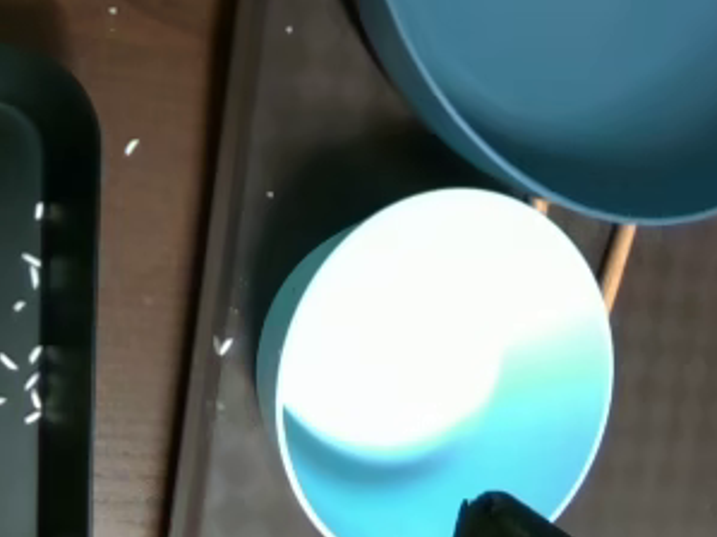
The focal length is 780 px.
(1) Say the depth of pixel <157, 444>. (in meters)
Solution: 0.251 m
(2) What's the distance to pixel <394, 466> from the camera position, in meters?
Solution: 0.286 m
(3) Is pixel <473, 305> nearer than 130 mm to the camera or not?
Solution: no
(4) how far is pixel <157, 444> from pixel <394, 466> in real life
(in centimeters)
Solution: 8.6 cm
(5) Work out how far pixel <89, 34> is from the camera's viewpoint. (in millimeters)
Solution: 230 mm
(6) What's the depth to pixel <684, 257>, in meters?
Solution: 0.357 m
